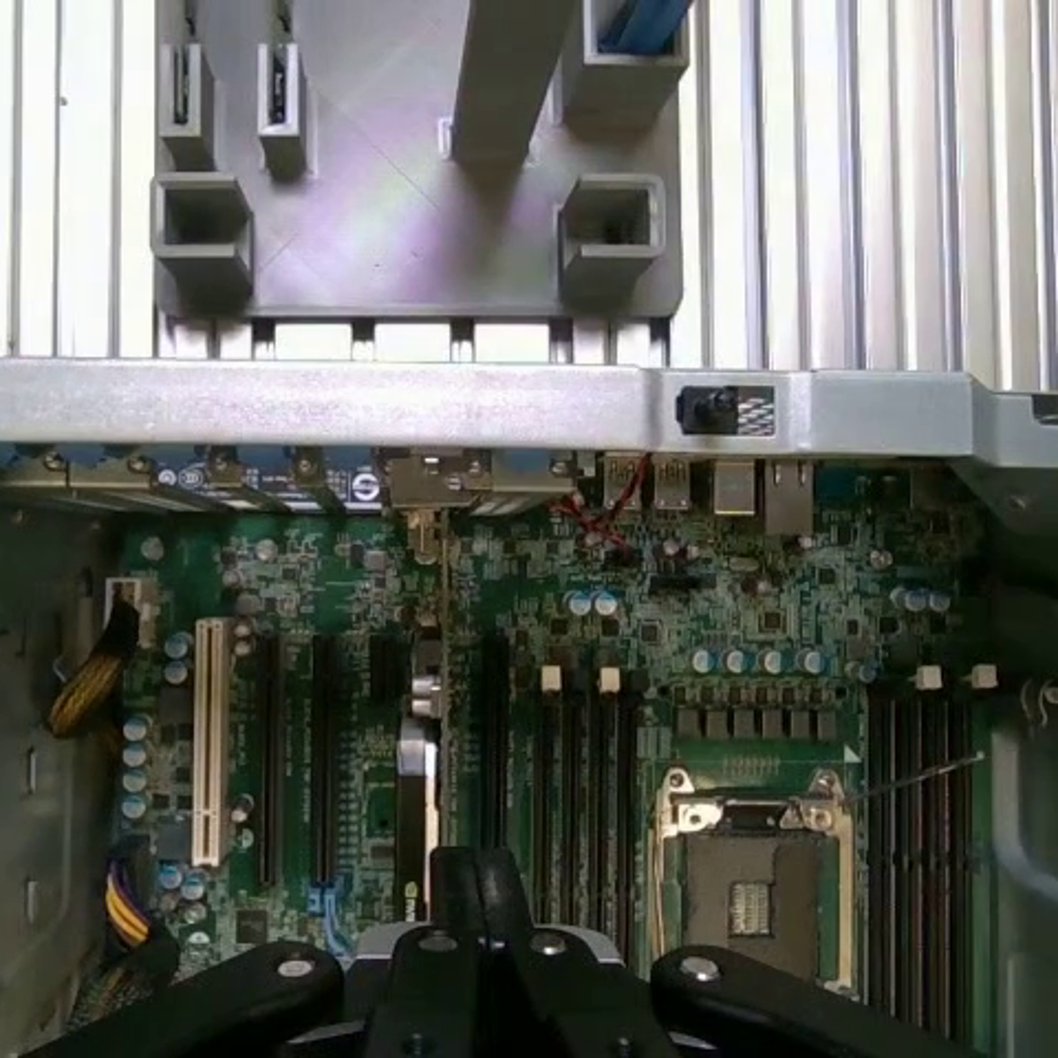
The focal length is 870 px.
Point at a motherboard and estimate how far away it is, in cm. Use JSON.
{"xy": [677, 699], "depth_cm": 32.0}
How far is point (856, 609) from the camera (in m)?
0.323
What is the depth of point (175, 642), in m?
0.313
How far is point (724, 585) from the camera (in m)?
0.322
